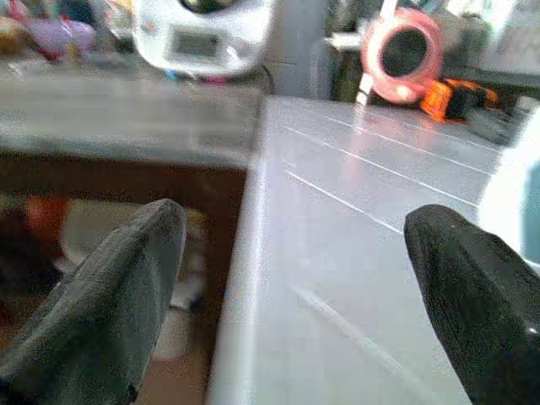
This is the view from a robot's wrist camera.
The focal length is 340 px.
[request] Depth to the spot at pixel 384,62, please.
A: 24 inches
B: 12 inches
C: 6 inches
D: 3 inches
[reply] A
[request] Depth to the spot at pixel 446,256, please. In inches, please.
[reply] 3 inches
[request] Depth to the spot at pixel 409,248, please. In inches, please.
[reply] 4 inches
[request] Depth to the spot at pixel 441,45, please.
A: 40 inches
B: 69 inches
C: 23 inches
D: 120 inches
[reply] C
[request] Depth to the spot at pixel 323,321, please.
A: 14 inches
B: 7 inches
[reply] B
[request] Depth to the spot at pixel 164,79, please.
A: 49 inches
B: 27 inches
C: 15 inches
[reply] B
